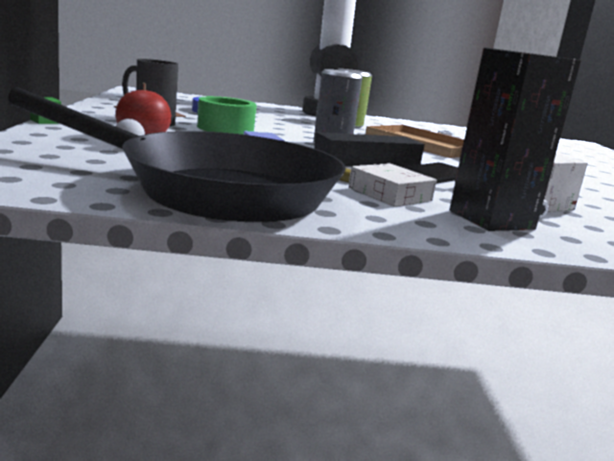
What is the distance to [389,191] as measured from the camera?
69.2cm

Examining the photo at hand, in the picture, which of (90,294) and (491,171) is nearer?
(491,171)

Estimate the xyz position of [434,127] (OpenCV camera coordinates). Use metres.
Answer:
(0.295, -0.239, 1.372)

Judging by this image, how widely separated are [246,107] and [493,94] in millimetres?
462

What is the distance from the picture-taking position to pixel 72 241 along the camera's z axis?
1.791ft

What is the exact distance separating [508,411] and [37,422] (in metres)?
1.05

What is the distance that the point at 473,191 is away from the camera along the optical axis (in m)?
0.66

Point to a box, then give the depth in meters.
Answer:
(512, 138), 0.611 meters

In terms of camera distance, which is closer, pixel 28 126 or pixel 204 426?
pixel 28 126

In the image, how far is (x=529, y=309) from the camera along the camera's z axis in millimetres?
2001

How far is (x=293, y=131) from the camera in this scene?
1089 mm

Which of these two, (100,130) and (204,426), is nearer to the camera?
(100,130)

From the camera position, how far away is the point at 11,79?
3.704ft

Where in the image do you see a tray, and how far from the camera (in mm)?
(423,135), 1191 mm

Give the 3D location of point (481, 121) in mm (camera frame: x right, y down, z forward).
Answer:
(191, -120, 649)

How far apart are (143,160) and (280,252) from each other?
0.21m

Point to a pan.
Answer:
[210,163]

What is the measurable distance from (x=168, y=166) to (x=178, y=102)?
23.39 inches

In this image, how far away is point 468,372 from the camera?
157.0 cm

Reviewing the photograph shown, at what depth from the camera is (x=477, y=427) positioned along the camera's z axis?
4.413 feet
